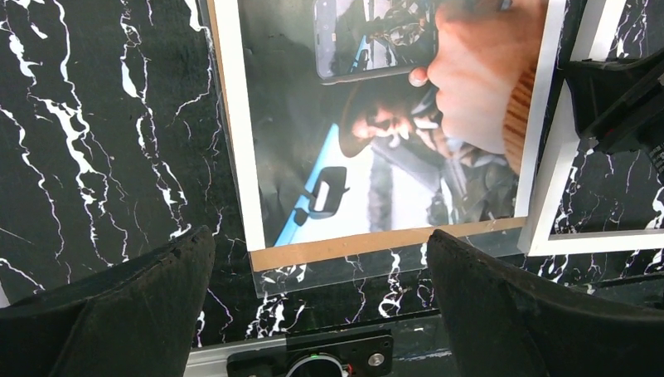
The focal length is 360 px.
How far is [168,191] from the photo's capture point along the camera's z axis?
0.315 meters

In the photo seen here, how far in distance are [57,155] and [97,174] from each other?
0.032 meters

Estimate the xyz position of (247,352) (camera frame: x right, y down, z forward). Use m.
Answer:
(-0.097, 0.188, 0.408)

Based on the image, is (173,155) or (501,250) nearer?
(173,155)

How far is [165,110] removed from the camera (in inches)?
11.38

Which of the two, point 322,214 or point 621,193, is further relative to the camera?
point 621,193

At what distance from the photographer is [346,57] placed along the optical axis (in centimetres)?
29.8

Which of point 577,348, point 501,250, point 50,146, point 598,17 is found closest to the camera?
point 577,348

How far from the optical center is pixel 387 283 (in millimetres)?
406

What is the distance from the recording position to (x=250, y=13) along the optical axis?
0.272 m

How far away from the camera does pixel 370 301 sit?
0.412 m

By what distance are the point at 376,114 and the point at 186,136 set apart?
6.56 inches

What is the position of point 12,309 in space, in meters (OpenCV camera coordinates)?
(-0.057, 0.021, 0.062)

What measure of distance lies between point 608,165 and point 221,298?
1.477 feet

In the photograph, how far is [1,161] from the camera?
0.279 m

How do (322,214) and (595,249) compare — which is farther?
(595,249)

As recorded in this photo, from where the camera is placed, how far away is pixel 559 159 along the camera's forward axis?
37.2cm

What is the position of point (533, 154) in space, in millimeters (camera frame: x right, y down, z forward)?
(209, -35, 373)

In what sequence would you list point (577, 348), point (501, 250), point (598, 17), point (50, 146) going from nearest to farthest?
1. point (577, 348)
2. point (50, 146)
3. point (598, 17)
4. point (501, 250)

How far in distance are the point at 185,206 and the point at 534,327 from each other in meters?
0.306

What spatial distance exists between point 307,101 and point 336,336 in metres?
0.278

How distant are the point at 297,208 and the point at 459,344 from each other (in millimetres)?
242

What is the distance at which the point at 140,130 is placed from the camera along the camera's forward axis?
291 mm
